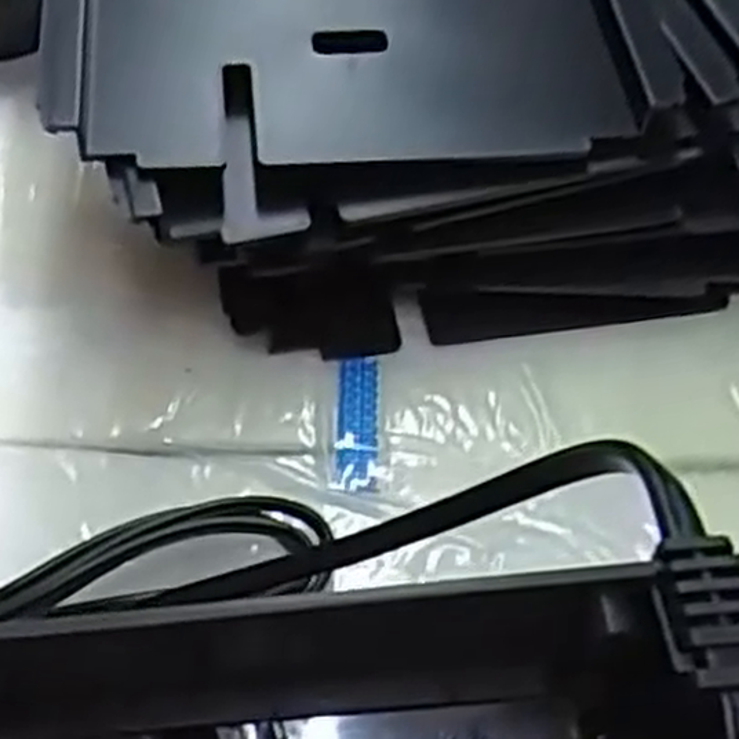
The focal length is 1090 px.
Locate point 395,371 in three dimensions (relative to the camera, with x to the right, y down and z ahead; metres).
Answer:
(0.008, 0.001, 0.352)

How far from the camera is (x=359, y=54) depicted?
350 mm

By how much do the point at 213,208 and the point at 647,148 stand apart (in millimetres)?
128

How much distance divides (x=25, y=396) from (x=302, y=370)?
3.49 inches

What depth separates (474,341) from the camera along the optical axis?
1.155 ft

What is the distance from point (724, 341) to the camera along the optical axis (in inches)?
14.29

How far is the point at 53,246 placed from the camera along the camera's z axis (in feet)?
1.252

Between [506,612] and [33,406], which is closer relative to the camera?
[506,612]

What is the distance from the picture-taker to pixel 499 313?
1.148 ft

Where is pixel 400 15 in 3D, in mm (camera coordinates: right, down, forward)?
(9, -112, 358)

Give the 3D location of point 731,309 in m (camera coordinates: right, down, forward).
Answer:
(0.114, -0.019, 0.367)

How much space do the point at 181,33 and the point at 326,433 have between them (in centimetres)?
13.4

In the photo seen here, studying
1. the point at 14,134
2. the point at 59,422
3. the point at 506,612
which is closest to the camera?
the point at 506,612

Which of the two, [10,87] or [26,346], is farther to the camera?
[10,87]

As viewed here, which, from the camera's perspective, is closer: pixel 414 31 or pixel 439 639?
pixel 439 639

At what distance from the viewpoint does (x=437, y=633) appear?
17.7 centimetres

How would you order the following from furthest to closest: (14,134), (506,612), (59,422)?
(14,134) > (59,422) > (506,612)

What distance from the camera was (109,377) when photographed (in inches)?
13.47

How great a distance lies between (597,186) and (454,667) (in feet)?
0.635

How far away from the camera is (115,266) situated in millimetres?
370

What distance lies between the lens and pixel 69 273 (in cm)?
37.2

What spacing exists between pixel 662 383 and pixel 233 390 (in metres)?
0.134

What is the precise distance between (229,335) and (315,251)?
40mm
